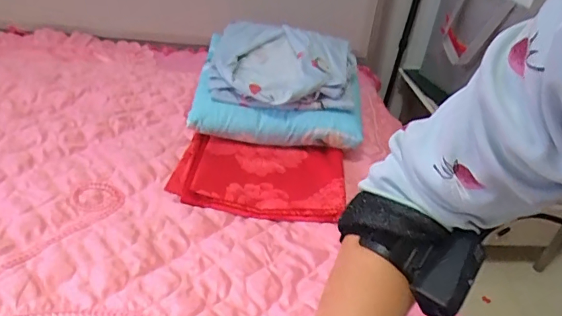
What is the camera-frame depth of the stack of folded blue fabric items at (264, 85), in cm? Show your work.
Edge pixels: (187, 118), (361, 118)
True size across the view ≈ 37.1 cm
Size in pixels = 361 - 187 = 174 px
Focal length ≈ 460 px
Depth = focal length × true size / size in pixels = 460 × 37.1 / 174 = 98.1 cm
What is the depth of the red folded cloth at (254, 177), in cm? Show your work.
Edge pixels: (173, 171), (345, 190)
True size across the view ≈ 32.5 cm
Size in pixels = √((345 - 173)² + (190 - 171)²) = 173 px
Depth = focal length × true size / size in pixels = 460 × 32.5 / 173 = 86.4 cm
